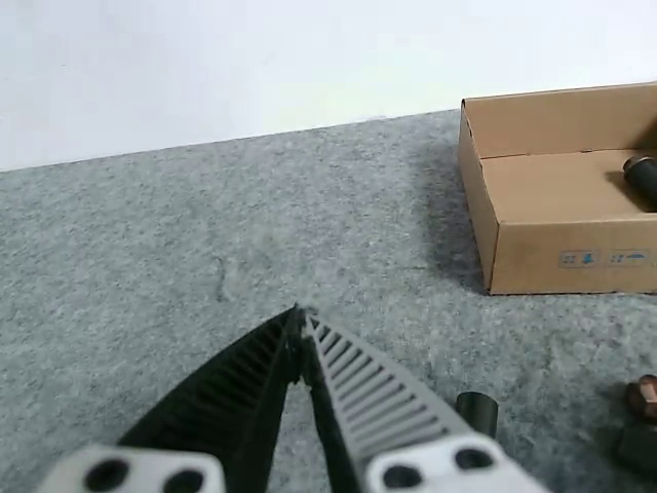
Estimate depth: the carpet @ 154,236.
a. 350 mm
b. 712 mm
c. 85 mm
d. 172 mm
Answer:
a. 350 mm
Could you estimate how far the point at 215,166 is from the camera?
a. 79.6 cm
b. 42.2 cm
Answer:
b. 42.2 cm
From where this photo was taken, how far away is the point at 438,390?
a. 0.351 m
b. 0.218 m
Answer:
b. 0.218 m
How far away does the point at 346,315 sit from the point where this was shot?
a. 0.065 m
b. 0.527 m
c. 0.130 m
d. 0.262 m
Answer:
d. 0.262 m
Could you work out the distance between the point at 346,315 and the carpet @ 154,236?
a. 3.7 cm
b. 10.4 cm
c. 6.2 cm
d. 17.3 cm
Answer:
d. 17.3 cm
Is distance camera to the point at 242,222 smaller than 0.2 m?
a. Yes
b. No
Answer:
b. No
